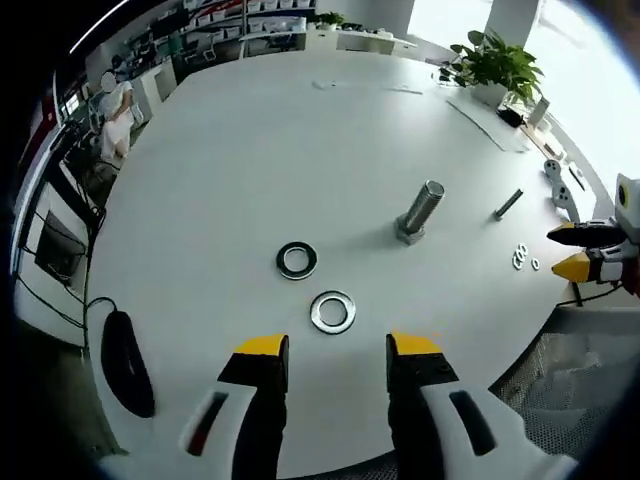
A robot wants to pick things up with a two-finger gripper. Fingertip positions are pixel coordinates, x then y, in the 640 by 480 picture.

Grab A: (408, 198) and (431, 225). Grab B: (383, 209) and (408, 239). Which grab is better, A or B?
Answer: A

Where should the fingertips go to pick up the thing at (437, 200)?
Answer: [[400, 191], [441, 232]]

